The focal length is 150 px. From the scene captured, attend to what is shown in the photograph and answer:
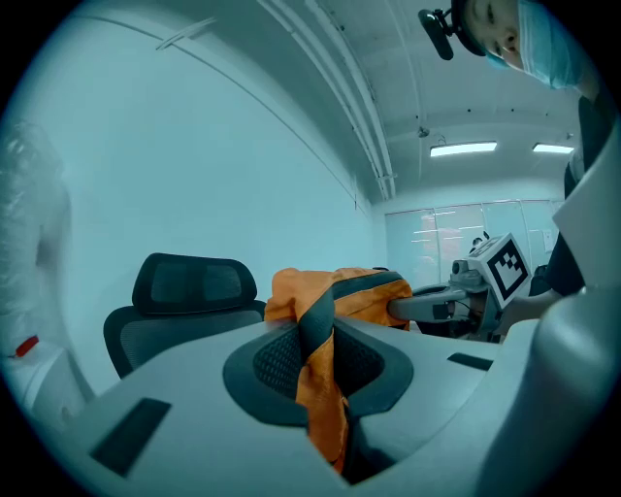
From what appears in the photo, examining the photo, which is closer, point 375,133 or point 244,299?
point 244,299

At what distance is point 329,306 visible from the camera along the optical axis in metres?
0.094

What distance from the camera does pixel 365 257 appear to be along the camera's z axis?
2438mm

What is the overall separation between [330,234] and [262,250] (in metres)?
0.805

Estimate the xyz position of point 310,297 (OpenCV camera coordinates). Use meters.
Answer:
(0.000, 0.034, 0.093)

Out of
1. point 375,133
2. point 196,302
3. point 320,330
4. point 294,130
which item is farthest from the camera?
point 375,133

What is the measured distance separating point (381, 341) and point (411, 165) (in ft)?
13.631

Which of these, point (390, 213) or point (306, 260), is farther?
point (390, 213)

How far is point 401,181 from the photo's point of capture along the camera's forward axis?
3.006 meters

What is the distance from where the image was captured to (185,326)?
30.5 cm

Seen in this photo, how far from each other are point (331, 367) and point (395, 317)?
0.426 feet

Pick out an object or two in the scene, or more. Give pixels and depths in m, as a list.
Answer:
- dark strap (320, 339): 0.084 m

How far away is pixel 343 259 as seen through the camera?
1615 millimetres

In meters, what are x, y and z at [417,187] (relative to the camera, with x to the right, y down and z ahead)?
(2.442, -1.337, 2.815)

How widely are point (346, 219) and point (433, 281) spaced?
2518 mm

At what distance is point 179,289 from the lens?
0.322 metres

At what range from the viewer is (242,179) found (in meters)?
0.640

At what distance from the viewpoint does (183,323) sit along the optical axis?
304 mm
